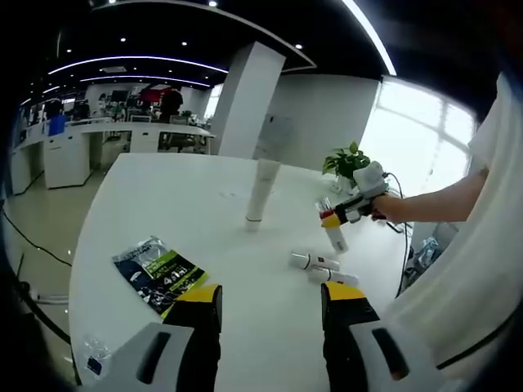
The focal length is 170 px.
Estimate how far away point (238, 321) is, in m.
0.21
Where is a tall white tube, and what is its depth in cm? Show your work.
Pixel: (261, 191)
Opposite edges: (256, 221), (269, 160)
Apparent size = sqrt((269 - 256)^2 + (221 - 160)^2) = 62 px
Actual size ≈ 15.2 cm
Depth = focal length * actual size / apparent size = 170 * 15.2 / 62 = 41.7 cm
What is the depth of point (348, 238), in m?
0.57
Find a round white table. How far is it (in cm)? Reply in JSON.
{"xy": [163, 209], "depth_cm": 39.8}
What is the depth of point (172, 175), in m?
0.59
